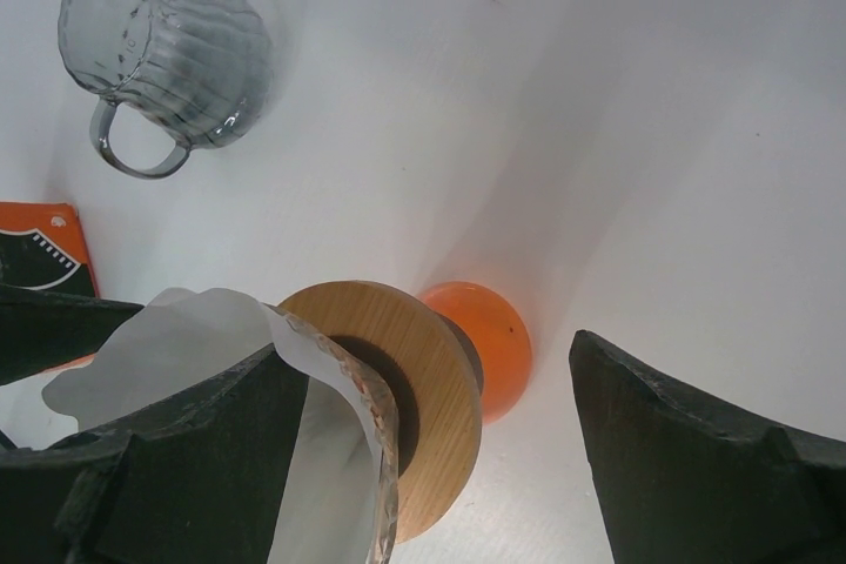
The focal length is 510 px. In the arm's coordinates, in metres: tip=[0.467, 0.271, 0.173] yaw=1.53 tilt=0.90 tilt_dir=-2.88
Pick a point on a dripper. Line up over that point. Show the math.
Dripper: at (415, 389)
Spot straight below the gripper: (540, 297)
Offset right in the image ≈ -0.019 m
Offset up in the image ≈ -0.023 m
Image right, in the arm's axes = (cos(yaw), sin(yaw)) = (cos(1.53), sin(1.53)) = (0.041, 0.999)
Image up, in the arm's axes = (-sin(yaw), cos(yaw)) = (-0.999, 0.041)
Move = offset right × image right + offset up × image up = -0.019 × (0.041, 0.999) + (-0.023) × (-0.999, 0.041) = (0.022, -0.020) m
New position = tip + move = (0.467, 0.271) + (0.022, -0.020) = (0.489, 0.251) m
Distance to move = √(0.022² + (-0.020)²) = 0.030 m
Lined up before moving (within 0.02 m)? 0.030 ≥ 0.02, so no
